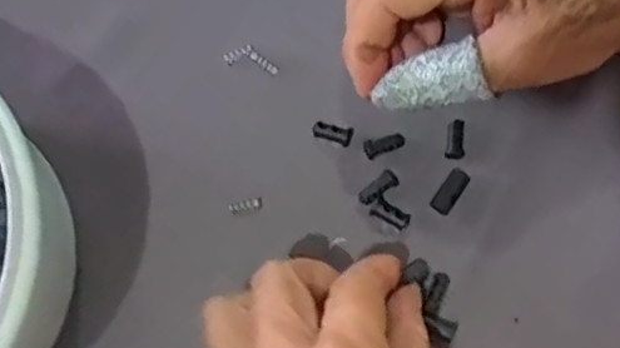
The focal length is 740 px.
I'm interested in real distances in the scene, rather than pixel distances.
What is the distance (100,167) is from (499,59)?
0.579 feet

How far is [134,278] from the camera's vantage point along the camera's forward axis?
320 mm

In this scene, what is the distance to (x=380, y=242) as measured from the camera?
1.022 ft

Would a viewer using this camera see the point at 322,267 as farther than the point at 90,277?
No

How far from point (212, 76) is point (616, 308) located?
201 millimetres

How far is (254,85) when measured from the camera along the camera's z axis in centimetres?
33.1

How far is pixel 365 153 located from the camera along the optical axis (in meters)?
0.321

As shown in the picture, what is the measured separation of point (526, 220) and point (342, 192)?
0.261 ft

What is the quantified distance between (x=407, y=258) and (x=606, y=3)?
12.7 centimetres

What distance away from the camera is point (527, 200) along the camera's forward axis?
1.014 ft

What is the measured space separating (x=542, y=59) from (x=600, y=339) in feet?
0.397

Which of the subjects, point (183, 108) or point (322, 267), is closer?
point (322, 267)

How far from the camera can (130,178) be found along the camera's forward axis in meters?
0.329

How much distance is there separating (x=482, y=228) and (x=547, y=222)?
0.090 ft

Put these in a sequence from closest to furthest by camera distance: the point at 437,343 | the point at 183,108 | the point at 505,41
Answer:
the point at 505,41 → the point at 437,343 → the point at 183,108

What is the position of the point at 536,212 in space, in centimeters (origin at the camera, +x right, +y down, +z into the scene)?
(9.6, 1.6, 30.8)

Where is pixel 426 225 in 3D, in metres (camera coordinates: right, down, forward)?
(0.050, 0.022, 0.312)

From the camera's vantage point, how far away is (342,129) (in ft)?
1.054

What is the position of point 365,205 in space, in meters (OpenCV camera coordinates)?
(0.024, 0.014, 0.315)

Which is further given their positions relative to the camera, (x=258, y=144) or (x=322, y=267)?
(x=258, y=144)

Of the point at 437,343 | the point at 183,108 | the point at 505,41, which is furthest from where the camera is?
the point at 183,108

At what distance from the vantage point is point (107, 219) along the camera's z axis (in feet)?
1.065

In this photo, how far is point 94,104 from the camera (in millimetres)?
336
